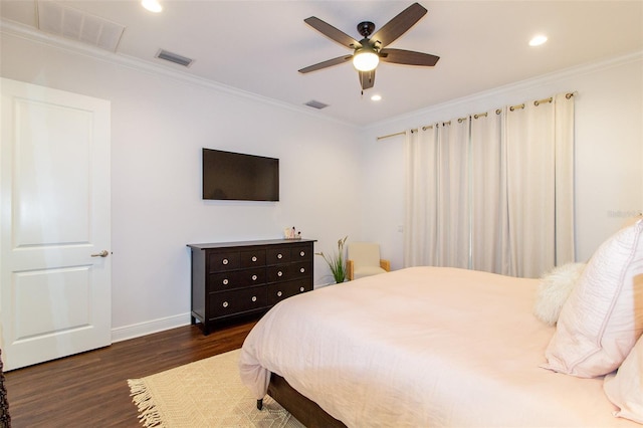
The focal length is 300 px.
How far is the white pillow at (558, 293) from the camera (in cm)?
140.3
